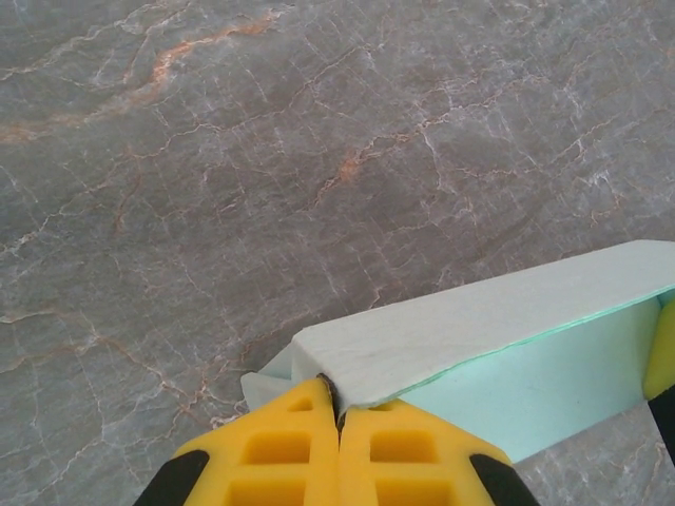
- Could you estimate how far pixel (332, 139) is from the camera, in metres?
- 0.243 metres.
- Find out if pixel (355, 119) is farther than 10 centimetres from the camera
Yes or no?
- Yes.
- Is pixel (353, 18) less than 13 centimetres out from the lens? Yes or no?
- No.
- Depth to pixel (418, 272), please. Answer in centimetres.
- 24.3 centimetres.
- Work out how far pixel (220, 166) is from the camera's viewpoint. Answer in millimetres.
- 217 millimetres.
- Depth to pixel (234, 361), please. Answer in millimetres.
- 199 millimetres.
